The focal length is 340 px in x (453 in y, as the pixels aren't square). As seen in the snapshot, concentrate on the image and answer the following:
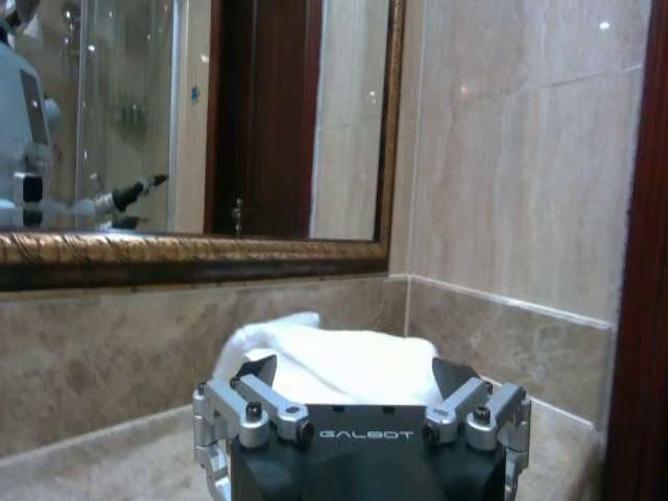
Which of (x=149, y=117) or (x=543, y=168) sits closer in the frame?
(x=543, y=168)

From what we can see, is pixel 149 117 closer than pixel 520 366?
No

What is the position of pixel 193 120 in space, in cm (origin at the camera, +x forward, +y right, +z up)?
(172.7, -73.1, 51.7)

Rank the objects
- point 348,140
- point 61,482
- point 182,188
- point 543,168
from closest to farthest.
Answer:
point 61,482, point 543,168, point 348,140, point 182,188

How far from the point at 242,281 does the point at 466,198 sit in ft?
1.494

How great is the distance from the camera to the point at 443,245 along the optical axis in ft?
2.367

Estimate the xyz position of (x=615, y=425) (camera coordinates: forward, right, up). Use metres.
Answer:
(0.492, 0.406, -0.185)

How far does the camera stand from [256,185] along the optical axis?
54.70 inches

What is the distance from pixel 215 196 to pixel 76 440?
1.260m

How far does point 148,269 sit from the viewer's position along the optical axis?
1.350ft

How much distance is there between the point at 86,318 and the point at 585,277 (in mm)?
695

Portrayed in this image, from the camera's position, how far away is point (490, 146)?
2.146ft

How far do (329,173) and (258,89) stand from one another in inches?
24.95

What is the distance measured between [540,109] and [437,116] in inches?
7.97

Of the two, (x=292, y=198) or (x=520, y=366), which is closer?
(x=520, y=366)

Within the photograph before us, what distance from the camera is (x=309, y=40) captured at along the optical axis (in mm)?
1050

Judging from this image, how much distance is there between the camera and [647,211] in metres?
0.469

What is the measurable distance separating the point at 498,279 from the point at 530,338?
0.319 ft

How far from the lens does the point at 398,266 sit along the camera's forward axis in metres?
0.765

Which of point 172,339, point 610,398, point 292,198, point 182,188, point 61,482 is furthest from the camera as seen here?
point 182,188

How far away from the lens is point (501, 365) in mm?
613

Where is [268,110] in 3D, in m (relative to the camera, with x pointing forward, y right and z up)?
(1.344, -0.271, 0.432)

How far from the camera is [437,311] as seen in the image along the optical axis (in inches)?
27.97
